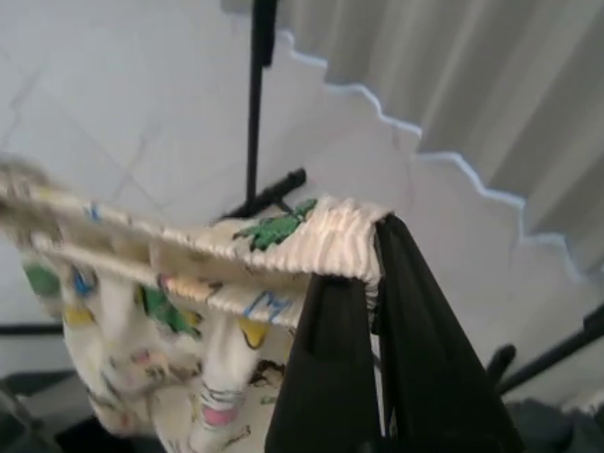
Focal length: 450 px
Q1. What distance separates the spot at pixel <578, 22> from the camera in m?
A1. 0.95 m

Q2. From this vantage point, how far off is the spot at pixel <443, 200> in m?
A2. 1.32 m

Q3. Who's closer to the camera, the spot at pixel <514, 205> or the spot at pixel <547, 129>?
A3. the spot at pixel <547, 129>

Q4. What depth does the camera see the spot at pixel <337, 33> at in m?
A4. 1.43 m

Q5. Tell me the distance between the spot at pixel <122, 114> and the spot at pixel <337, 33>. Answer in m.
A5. 0.71 m

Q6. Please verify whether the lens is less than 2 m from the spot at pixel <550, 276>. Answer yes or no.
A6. yes

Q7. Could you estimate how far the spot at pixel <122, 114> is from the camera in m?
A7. 1.34 m

